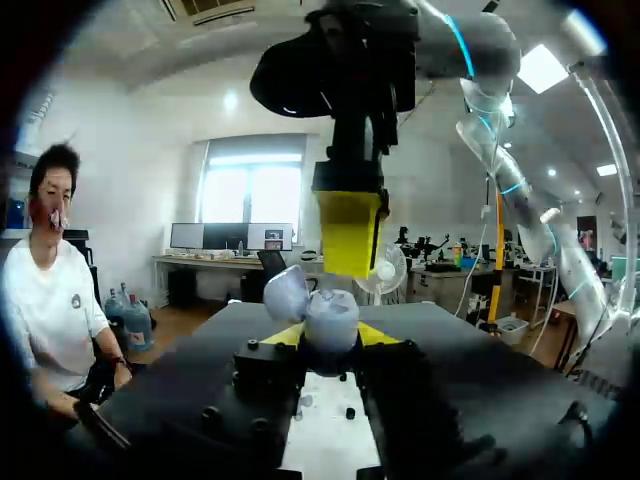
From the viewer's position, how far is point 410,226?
270.0 cm

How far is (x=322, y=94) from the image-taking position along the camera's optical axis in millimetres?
114

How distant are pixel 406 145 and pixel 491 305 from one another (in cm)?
257.5

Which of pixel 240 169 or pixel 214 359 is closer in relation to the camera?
pixel 214 359

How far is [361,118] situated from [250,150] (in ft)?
10.322

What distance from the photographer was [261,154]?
8.895 ft

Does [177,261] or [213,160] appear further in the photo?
[213,160]

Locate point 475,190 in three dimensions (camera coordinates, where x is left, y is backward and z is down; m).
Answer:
(-2.301, -2.656, -0.853)

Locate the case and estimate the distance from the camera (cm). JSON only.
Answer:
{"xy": [330, 317], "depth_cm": 8.8}

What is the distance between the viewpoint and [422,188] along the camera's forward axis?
2.677 m

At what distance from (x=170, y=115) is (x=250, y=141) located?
130.1 cm

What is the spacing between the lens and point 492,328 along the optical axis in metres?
0.710

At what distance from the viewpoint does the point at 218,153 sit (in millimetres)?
2680

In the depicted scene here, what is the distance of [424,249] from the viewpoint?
1.739 meters

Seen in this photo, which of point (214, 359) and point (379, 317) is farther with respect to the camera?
point (379, 317)

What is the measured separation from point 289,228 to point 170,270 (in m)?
1.814

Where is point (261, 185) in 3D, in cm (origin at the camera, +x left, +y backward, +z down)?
(96.1, -279.9, -83.9)

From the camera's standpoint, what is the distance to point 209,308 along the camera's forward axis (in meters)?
2.342
